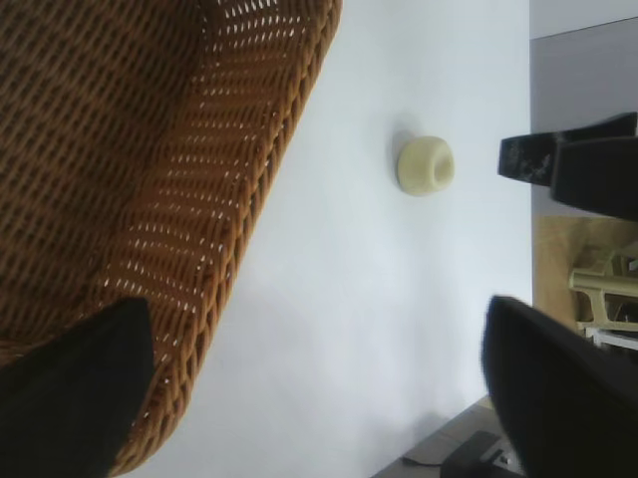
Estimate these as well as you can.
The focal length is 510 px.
Query: Which object has the greater depth, the spot at (61, 375) or the spot at (425, 104)? Answer in a sentence.
Result: I'd go with the spot at (425, 104).
Query: Let me check the distance from the spot at (597, 405) to the spot at (517, 238). Tell me briefly.
Result: Looks like 62.5 cm.
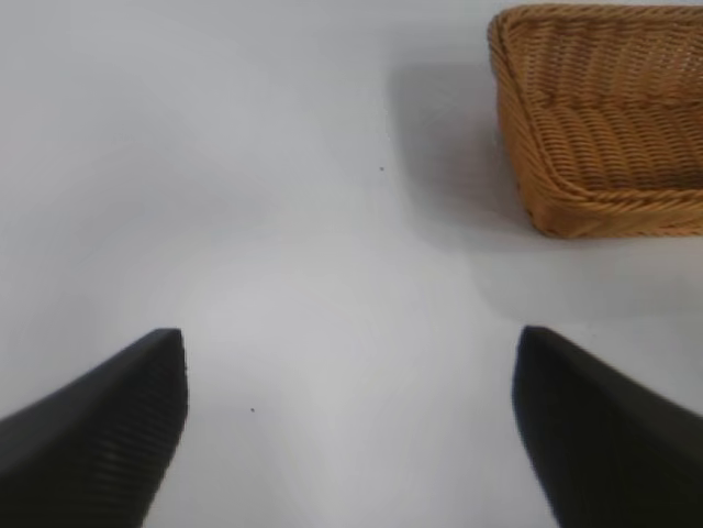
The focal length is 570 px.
Query: Which object has the greater depth, the spot at (190, 505) or the spot at (442, 371)? Answer in a sentence.
Result: I'd go with the spot at (442, 371).
Query: Let me check the distance from the spot at (131, 331) to the spot at (113, 163). Tell me briefly.
Result: Looks like 14.9 cm.
